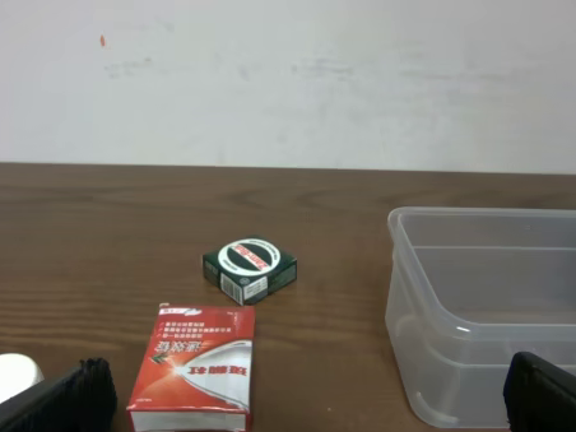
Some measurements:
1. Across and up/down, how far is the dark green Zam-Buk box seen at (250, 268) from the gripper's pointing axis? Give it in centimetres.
Move the gripper 4.4 centimetres to the left and 11.7 centimetres down.
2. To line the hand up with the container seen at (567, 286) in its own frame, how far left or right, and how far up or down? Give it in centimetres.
In the gripper's frame, pointing the fingers straight at the container seen at (567, 286) calls for a shift of 22.6 centimetres to the right and 12.3 centimetres down.
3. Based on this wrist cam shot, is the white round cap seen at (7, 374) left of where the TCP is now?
Yep
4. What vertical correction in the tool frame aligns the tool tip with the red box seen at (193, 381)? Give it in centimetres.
The up/down move of the end effector in its own frame that lines it up with the red box seen at (193, 381) is 12.4 centimetres down.
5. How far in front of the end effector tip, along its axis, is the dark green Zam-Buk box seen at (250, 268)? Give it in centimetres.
Around 24.0 centimetres forward.
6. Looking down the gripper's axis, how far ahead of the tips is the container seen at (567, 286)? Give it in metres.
Around 0.221 metres to go.
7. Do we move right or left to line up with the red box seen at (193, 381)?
I'm going with left.
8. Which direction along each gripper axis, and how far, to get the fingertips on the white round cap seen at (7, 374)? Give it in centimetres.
The hand-frame displacement from the fingertips to the white round cap seen at (7, 374) is 11.7 centimetres to the left, 5.1 centimetres down and 5.1 centimetres forward.
